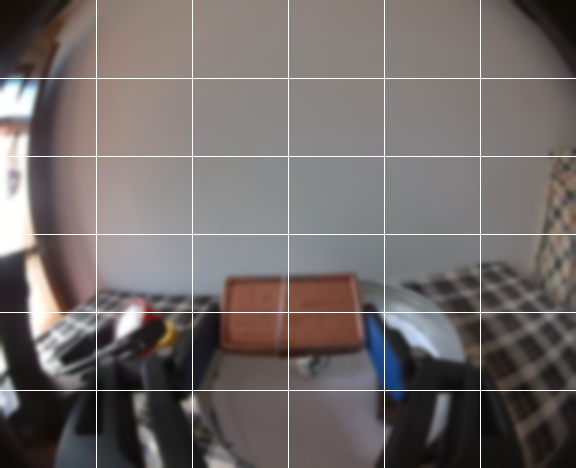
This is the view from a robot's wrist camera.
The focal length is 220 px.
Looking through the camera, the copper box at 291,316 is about 0.103 m away.
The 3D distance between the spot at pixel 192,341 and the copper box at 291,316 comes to 0.047 m.
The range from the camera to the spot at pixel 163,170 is 0.384 m.
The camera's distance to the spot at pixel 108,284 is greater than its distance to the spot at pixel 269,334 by 0.412 m.
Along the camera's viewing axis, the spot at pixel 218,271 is 0.434 m out.
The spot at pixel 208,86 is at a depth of 0.316 m.
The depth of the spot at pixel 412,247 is 0.370 m.
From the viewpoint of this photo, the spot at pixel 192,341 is 0.079 m away.
